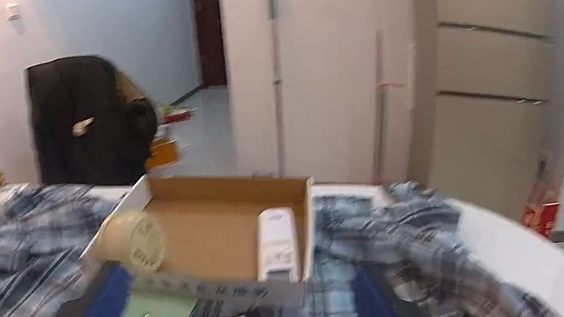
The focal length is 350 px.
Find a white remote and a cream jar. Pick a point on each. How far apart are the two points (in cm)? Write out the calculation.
White remote: pixel (279, 243), depth ≈ 38.5 cm
Cream jar: pixel (133, 240), depth ≈ 34.4 cm
Gap in the image plane ≈ 15.3 cm
Depth gap = 38.5 − 34.4 = 4.1 cm
Distance = √(gap in the image plane² + depth gap²) = √(15.3² + 4.1²) = 15.8 cm
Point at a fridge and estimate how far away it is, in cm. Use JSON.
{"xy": [478, 20], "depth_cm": 92.4}
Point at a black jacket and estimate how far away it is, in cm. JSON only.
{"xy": [85, 117], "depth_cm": 150.4}
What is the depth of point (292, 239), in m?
0.387
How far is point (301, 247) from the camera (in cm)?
39.2
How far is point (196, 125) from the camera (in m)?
3.283
